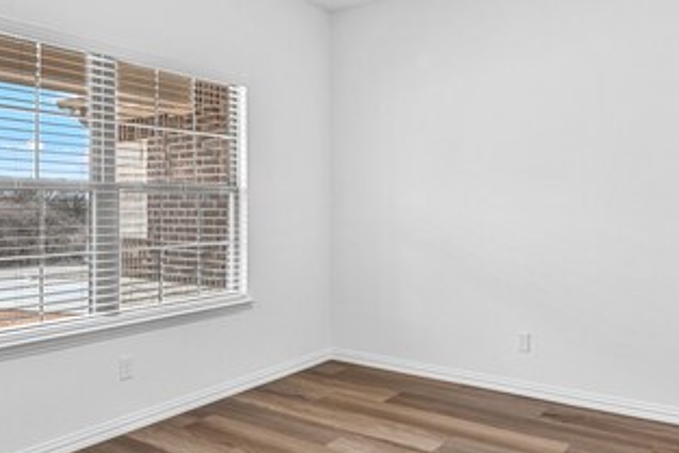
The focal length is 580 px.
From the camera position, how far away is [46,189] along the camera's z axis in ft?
9.40

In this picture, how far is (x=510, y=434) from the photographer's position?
2.91m

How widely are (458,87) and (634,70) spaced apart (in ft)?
3.62

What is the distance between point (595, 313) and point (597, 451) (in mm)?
840

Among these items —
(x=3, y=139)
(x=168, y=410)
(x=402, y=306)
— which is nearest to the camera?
(x=3, y=139)

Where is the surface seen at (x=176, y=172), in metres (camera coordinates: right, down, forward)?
(-0.91, -0.31, 3.45)

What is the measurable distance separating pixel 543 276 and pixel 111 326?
241 centimetres

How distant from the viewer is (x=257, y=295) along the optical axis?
387 cm

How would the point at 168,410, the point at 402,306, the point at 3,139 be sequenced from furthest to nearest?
1. the point at 402,306
2. the point at 168,410
3. the point at 3,139

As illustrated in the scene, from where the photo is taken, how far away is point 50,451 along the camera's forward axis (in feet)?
9.32

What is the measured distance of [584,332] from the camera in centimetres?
326

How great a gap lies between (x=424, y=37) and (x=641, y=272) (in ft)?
6.81

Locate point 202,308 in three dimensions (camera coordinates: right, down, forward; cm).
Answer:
(-77, 48, 350)

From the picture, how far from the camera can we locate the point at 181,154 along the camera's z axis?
3463 millimetres

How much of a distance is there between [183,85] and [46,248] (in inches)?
45.7

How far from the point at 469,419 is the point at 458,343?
2.36 ft

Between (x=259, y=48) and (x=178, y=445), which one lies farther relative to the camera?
(x=259, y=48)

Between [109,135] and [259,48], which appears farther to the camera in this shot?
[259,48]

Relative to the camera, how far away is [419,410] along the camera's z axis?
3.31 metres

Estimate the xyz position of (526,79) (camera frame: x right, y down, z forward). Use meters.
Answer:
(1.16, -0.91, 3.46)

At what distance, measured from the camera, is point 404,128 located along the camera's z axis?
159 inches

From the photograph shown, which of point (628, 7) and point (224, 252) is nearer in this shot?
point (628, 7)

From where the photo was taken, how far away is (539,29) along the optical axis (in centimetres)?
340
